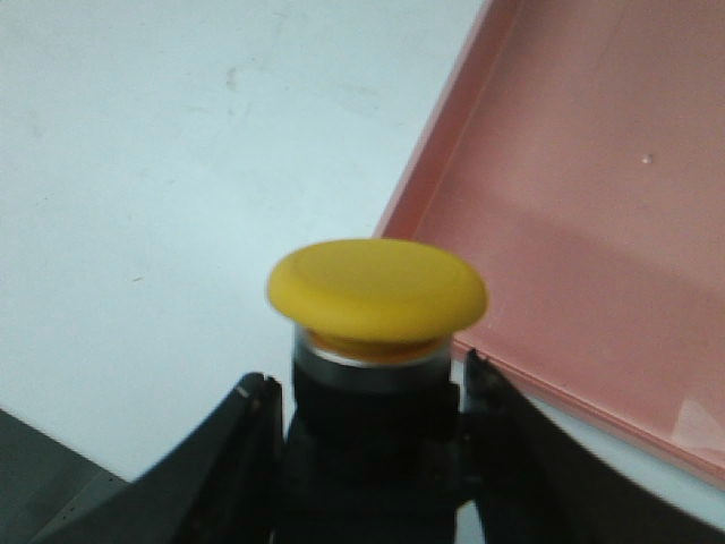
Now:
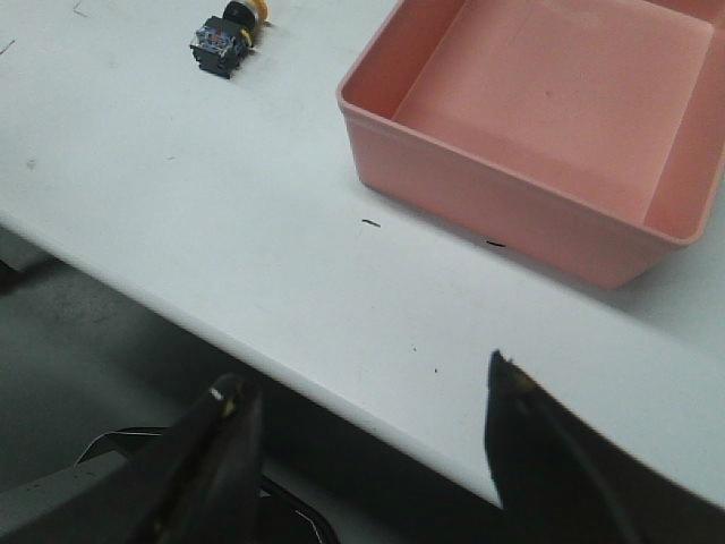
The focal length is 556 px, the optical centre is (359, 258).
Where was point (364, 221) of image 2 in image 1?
hidden
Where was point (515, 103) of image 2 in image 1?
[603, 176]
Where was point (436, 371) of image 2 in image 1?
out of view
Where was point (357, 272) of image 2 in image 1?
hidden
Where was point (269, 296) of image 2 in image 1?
hidden
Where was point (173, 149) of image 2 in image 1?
[135, 264]
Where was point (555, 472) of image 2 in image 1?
on the gripper
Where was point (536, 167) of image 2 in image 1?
[630, 282]
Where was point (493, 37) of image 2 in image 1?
[572, 59]
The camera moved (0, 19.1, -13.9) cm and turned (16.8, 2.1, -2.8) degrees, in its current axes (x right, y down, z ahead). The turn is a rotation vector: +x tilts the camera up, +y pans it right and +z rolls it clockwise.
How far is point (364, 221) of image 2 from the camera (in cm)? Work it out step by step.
In image 1: hidden, so can't triangulate
Depth by eye ≈ 44.0 cm
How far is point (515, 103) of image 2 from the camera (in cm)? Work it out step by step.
In image 1: (603, 176)
Lens distortion: small
With the camera's turn undone = (603, 176) rotated by (-16.8, -2.1, 2.8) degrees = (579, 352)
Parallax in y = 352 - 103 = 249 px
Pixels from centre = 352 - 258 = 94 px
Depth = (focal length * move down - pixels from centre * move ahead) / parallax = (556 * 19.1 - 94 * (-13.9)) / 249 = (10619.6 - (-1306.6)) / 249 = 11926.2 / 249 = 47.9 cm
